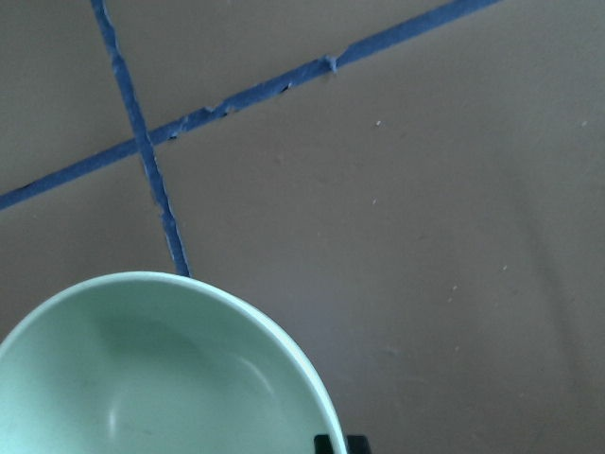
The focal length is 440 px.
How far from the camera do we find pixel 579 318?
0.723ft

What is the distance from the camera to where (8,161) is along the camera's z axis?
302 millimetres

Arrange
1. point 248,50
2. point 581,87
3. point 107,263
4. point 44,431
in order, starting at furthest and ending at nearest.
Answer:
point 107,263 > point 248,50 > point 581,87 > point 44,431

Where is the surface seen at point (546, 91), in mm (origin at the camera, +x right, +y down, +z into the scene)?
(123, -68, 221)

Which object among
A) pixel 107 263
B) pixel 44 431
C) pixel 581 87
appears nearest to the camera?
pixel 44 431

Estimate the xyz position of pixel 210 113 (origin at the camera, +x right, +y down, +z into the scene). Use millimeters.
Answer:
(-56, -68, 265)

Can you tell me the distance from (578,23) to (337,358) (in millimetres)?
216

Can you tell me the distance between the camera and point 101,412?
0.200 m

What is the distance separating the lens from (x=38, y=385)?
189 millimetres

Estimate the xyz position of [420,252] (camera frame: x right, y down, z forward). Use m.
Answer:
(0.063, 0.014, 0.238)

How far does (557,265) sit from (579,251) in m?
0.013

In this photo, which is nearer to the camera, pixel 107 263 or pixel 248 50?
pixel 248 50

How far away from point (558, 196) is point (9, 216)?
34.4cm

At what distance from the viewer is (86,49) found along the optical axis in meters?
0.284

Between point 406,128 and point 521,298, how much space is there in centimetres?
10.8

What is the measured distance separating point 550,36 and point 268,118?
15.3cm

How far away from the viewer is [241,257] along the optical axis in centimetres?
26.4

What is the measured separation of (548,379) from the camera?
0.225 metres

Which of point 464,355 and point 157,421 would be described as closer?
point 157,421

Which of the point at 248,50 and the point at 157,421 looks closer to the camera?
the point at 157,421

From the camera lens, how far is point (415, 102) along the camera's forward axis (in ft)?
0.775

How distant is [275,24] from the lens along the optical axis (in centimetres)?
25.3

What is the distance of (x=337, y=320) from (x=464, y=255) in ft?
0.257
